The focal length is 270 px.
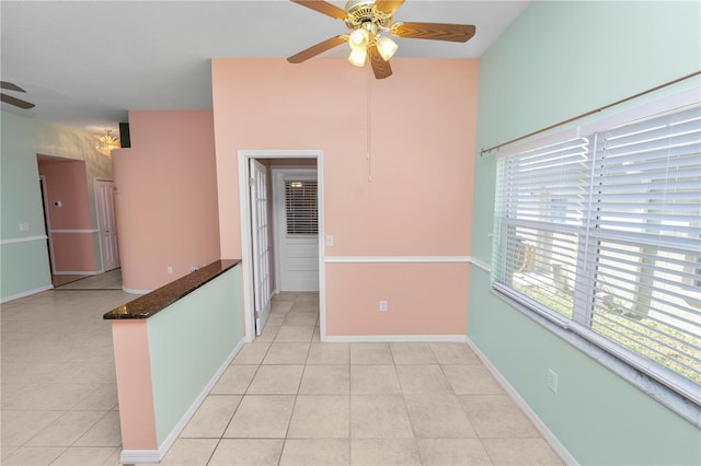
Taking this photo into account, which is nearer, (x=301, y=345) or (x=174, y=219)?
(x=301, y=345)

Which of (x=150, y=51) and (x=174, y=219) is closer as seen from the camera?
(x=150, y=51)

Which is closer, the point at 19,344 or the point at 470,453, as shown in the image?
the point at 470,453

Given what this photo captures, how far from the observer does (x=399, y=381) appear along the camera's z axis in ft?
7.59

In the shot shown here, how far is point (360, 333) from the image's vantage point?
295 centimetres

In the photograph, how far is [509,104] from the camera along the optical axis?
7.08 ft

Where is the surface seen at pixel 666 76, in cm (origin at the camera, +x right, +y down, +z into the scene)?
(129, -64, 112)

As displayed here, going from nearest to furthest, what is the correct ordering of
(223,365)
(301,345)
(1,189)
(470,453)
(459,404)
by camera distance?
1. (470,453)
2. (459,404)
3. (223,365)
4. (301,345)
5. (1,189)

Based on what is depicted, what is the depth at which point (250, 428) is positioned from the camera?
1.84m

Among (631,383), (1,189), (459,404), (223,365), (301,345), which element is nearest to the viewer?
(631,383)

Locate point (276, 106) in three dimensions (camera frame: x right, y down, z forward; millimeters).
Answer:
(-725, -1240, 2682)

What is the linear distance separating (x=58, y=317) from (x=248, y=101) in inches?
150

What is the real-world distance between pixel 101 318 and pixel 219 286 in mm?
2433

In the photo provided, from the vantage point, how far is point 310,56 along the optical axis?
1.70m

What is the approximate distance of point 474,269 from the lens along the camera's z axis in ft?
9.08

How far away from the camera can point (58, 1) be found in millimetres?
1878

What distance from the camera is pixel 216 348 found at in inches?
91.4

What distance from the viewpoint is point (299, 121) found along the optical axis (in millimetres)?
2699

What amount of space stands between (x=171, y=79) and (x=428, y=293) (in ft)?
12.1

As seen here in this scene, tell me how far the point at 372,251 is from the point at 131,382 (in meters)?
2.08

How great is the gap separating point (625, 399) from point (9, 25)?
15.2 ft

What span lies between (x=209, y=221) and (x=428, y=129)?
348 centimetres

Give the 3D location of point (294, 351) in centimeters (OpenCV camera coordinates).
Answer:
(-57, 120, 276)
